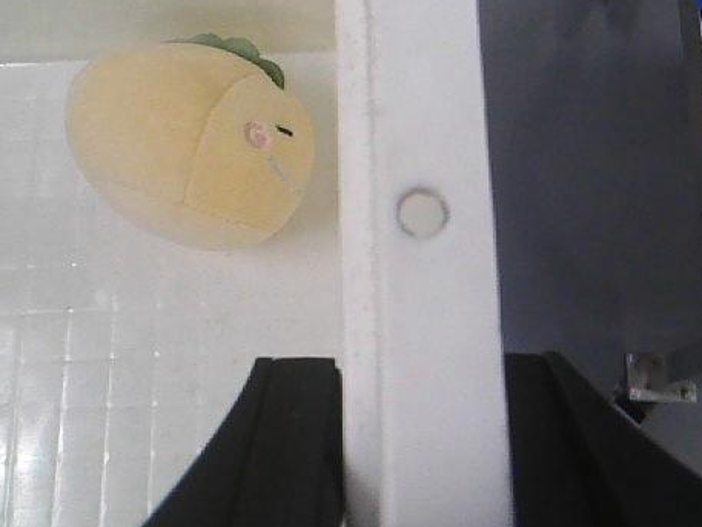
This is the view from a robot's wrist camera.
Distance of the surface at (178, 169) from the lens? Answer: 12.2 in.
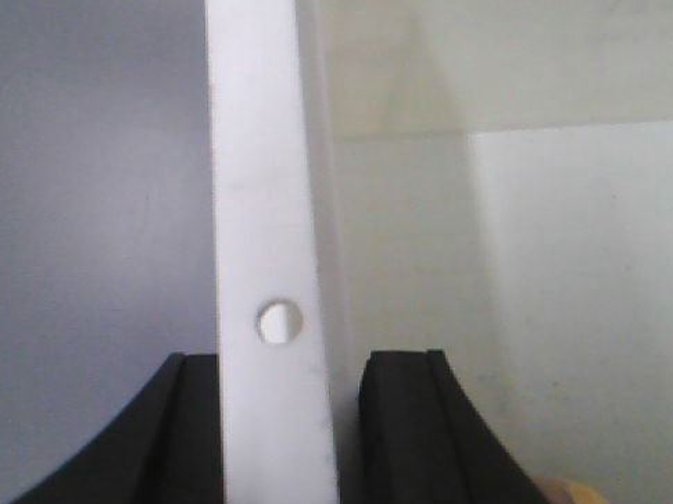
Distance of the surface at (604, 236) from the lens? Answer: 13.5 in.
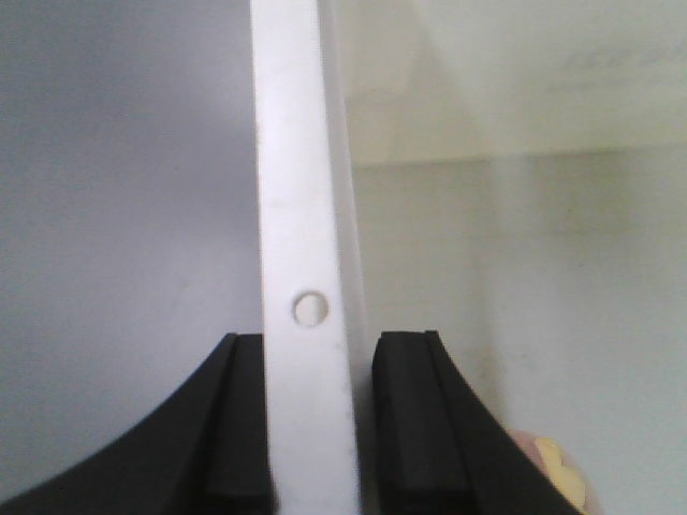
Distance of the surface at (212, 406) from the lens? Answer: 3.4 in.
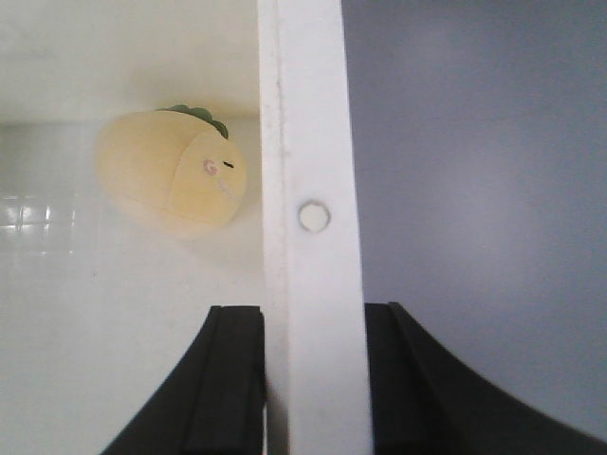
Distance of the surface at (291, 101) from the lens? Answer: 3.8 in.
